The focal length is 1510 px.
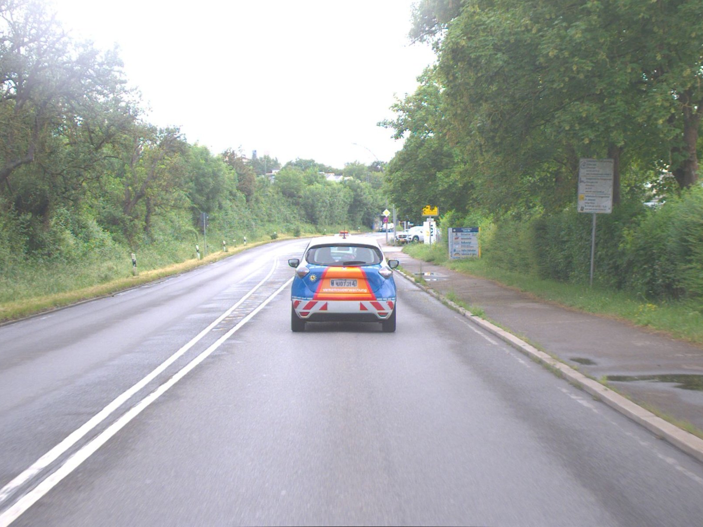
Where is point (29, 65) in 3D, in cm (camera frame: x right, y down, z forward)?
(-928, -566, 4337)

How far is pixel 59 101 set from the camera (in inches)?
1734

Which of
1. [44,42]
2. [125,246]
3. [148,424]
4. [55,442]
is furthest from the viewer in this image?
[125,246]

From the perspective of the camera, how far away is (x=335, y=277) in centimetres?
2325

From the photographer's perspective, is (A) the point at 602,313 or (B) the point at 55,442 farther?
(A) the point at 602,313

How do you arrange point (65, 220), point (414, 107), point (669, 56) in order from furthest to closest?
point (414, 107)
point (65, 220)
point (669, 56)

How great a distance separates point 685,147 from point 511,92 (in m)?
3.97

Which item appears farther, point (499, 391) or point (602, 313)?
point (602, 313)

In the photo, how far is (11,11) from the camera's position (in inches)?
1738

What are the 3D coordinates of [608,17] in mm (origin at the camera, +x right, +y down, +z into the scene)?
(5024, -4782, 29385)

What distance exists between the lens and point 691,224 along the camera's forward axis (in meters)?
26.3

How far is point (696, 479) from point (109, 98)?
38919mm

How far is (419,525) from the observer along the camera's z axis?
7734mm

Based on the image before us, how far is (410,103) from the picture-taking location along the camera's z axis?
242ft

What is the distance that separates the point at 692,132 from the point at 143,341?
16.0 m

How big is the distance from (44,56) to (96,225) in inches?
742

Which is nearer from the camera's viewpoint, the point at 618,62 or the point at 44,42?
the point at 618,62

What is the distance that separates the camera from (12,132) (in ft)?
122

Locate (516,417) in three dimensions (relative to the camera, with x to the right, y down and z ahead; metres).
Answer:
(1.35, 1.25, 12.33)

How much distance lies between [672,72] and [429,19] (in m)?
10.7

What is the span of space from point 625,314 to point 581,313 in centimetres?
75

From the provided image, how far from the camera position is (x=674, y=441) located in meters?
11.1

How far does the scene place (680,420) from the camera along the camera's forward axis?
38.7ft
